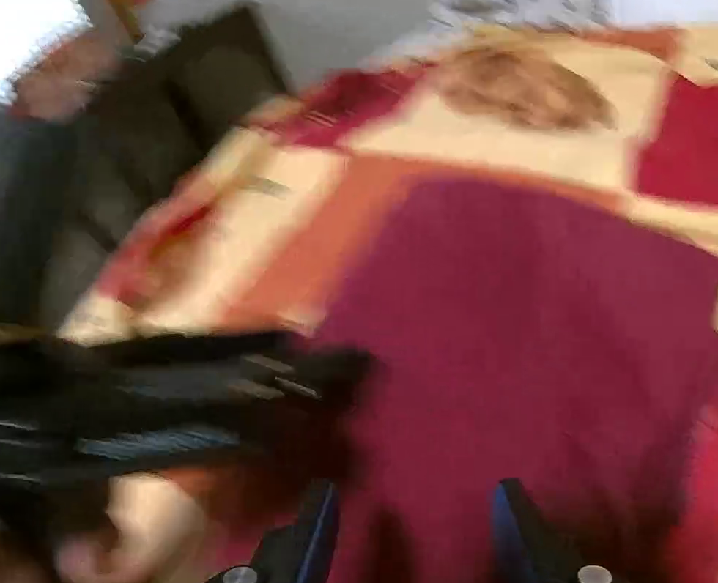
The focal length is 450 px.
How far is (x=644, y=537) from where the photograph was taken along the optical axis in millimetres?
129

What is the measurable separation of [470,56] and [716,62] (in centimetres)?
29.5

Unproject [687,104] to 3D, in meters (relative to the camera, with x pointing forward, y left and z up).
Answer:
(0.339, -0.316, 0.210)

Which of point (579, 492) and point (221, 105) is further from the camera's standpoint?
point (221, 105)

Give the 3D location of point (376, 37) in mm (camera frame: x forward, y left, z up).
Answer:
(1435, -35, 918)

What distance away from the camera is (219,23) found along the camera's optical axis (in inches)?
58.55

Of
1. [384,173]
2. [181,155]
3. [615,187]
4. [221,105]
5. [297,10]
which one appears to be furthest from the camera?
[181,155]

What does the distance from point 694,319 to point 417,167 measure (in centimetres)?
23.8

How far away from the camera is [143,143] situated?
2161 mm

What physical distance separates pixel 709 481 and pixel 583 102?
0.36 metres

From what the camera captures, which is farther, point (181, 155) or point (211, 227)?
point (181, 155)

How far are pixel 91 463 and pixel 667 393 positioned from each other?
21.3 centimetres

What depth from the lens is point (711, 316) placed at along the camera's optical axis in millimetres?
173

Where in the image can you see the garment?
(520, 334)

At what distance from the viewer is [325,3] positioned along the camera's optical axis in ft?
4.62

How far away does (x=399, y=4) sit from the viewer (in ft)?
4.20

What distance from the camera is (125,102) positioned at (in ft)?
4.43

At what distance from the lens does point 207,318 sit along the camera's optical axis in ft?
1.14
